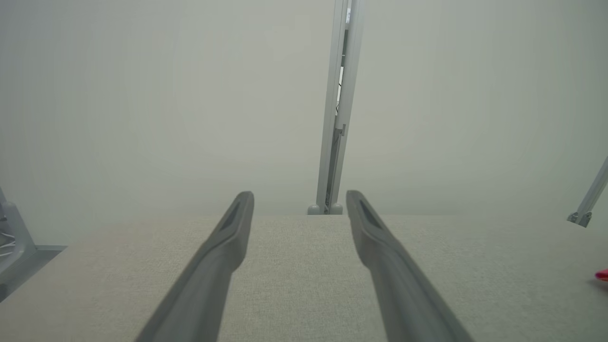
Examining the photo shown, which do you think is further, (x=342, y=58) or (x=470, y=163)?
(x=470, y=163)

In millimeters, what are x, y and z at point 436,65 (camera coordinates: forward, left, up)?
(624, -358, 314)

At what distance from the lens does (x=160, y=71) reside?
1.865 feet

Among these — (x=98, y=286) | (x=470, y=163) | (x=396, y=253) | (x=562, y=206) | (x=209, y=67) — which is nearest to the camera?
(x=396, y=253)

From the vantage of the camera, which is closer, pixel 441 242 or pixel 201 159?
pixel 441 242

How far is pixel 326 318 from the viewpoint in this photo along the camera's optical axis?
246mm

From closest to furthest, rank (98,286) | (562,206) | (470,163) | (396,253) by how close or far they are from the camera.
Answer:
(396,253) < (98,286) < (470,163) < (562,206)

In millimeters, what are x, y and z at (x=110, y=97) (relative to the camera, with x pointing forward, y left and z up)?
(579, 504, 215)

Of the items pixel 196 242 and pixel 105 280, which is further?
pixel 196 242

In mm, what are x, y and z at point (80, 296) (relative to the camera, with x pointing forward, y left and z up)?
(258, 266, -138)

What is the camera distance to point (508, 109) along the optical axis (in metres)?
0.68

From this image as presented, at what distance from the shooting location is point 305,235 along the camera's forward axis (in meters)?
0.39

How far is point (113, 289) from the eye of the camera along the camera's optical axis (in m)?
0.27

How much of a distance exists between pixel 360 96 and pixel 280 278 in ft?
1.75

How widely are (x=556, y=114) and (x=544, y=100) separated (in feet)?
0.25

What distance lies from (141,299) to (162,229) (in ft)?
0.52

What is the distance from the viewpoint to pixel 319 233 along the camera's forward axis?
1.307 ft

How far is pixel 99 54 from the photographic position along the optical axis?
53.9 cm

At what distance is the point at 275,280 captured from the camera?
0.29 m

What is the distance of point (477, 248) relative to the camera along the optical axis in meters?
0.38

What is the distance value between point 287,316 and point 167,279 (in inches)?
6.33

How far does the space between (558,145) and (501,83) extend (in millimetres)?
336

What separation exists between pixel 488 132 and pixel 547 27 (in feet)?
1.03
